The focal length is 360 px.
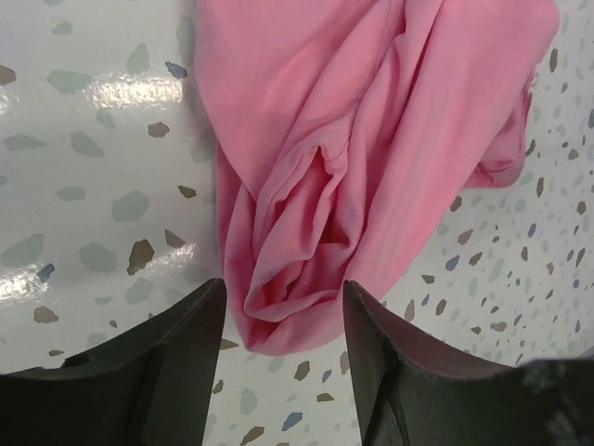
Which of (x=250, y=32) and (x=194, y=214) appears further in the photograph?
(x=194, y=214)

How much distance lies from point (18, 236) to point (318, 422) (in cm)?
24.4

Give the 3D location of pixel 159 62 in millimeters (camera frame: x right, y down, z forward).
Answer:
(-72, -82, 179)

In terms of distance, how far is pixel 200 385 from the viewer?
111 mm

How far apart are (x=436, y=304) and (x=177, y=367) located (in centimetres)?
28.5

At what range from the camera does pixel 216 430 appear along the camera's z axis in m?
0.244

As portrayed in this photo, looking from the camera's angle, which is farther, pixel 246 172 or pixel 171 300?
pixel 171 300

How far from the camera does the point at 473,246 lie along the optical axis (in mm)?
334

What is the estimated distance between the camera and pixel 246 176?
7.45 inches

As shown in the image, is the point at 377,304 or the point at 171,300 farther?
the point at 171,300

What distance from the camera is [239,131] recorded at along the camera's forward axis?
0.183 metres

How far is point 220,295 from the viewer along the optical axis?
137 mm

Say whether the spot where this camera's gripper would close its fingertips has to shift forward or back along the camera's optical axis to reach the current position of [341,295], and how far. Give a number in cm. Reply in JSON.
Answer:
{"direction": "forward", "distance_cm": 2.3}

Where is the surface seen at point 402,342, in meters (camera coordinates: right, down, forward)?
(0.023, 0.027, 0.083)

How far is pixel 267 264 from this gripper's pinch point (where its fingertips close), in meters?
0.023

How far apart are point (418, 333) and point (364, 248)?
0.090 meters

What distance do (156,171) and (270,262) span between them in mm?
80

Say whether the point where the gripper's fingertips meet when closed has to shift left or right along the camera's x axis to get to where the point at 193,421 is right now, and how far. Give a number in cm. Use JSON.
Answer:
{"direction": "left", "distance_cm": 2.3}

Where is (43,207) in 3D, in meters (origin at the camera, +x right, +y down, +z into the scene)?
(-0.123, -0.009, 0.170)

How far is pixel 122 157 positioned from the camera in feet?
0.593

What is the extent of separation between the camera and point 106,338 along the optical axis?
0.644ft

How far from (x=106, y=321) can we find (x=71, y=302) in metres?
0.021

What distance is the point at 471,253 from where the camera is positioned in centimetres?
33.6

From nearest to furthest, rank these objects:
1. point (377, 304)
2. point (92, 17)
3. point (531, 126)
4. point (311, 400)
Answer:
point (377, 304) < point (92, 17) < point (311, 400) < point (531, 126)

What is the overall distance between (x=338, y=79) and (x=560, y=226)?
35.0cm

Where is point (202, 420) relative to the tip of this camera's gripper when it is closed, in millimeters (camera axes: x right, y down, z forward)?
(-24, 37, -35)

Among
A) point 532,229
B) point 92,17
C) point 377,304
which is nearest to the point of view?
point 377,304
